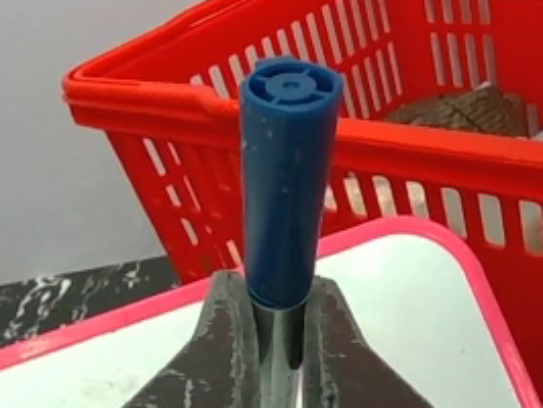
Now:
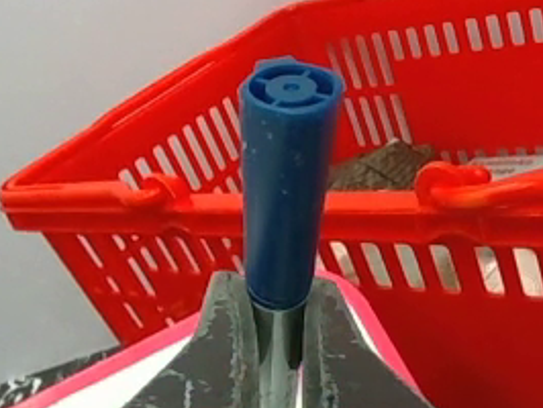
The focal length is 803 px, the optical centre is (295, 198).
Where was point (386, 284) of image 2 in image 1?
[499, 243]
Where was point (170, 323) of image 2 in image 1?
[231, 248]
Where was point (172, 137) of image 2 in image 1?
[250, 48]
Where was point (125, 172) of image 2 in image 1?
[197, 78]
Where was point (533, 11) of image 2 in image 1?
out of view
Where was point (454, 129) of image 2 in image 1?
out of view
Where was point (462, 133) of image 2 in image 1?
out of view
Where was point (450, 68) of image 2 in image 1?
out of view
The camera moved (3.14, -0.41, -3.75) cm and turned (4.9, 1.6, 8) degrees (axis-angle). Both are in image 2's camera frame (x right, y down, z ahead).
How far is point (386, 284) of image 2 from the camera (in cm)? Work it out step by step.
In image 1: (499, 243)
Lens distortion: small
With the camera's turn undone = (499, 243) rotated by (-4.9, -1.6, -8) degrees = (486, 284)
Shift in x = 486 - 386 = 100 px
Pixels from centre = 486 - 295 = 191 px
Depth = (focal length * move right - pixels from centre * move ahead) / shift = (803 * 3.14 - 191 * (-3.75)) / 100 = (2521.42 - (-716.25)) / 100 = 3237.67 / 100 = 32.4 cm
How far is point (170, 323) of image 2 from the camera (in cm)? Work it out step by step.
In image 1: (231, 248)
Lens distortion: small
With the camera's turn undone = (231, 248) rotated by (-4.9, -1.6, -8) degrees = (220, 328)
Shift in x = 220 - 170 = 50 px
Pixels from centre = 220 - 295 = -75 px
Depth = (focal length * move right - pixels from centre * move ahead) / shift = (803 * 3.14 - (-75) * (-3.75)) / 50 = (2521.42 - 281.25) / 50 = 2240.17 / 50 = 44.8 cm
